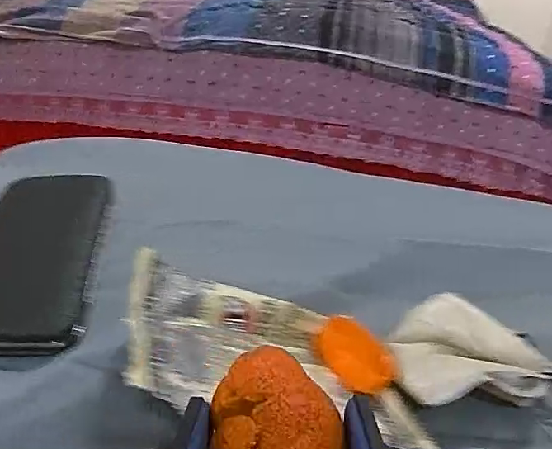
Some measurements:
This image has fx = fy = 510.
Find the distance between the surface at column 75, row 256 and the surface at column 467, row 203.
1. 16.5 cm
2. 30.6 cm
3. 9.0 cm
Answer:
2
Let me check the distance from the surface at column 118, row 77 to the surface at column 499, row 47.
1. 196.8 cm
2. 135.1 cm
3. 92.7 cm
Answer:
3
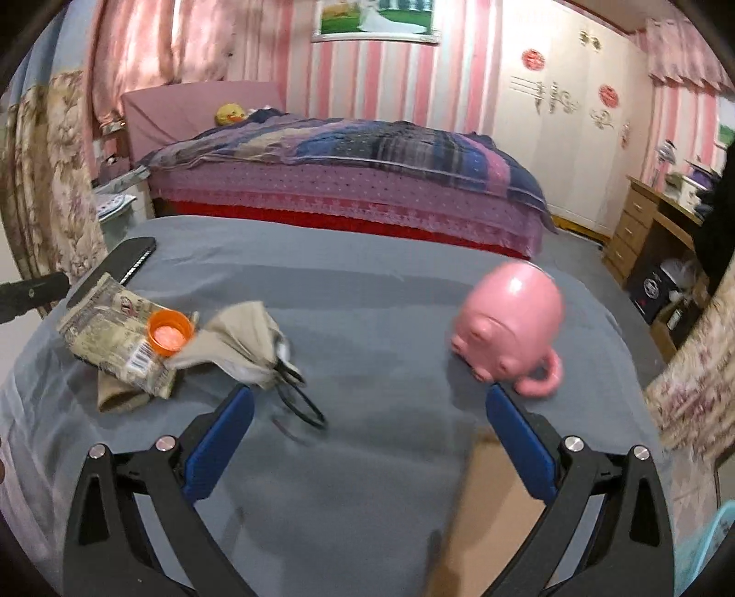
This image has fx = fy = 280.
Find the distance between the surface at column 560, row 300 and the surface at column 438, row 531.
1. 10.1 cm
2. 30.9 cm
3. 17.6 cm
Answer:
3
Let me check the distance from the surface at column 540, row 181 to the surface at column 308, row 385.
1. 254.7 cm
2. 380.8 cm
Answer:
1
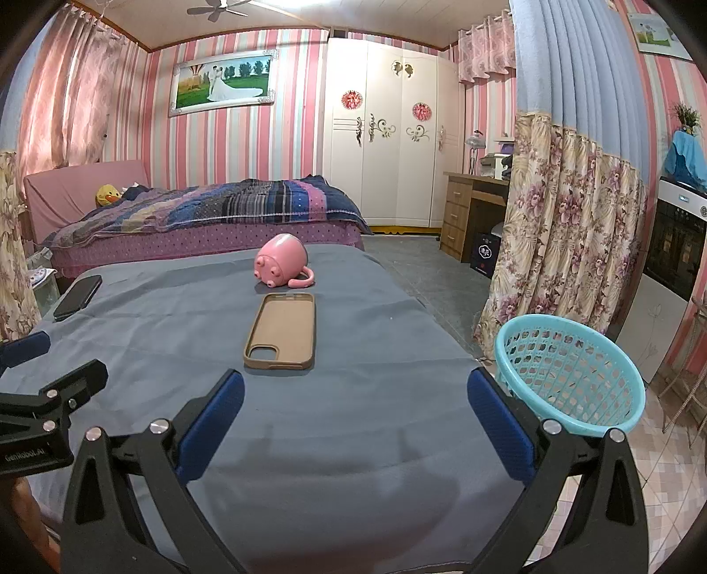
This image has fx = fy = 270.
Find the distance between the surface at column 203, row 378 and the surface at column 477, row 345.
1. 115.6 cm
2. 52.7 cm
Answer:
1
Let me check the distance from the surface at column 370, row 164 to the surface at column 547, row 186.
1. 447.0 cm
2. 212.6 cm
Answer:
2
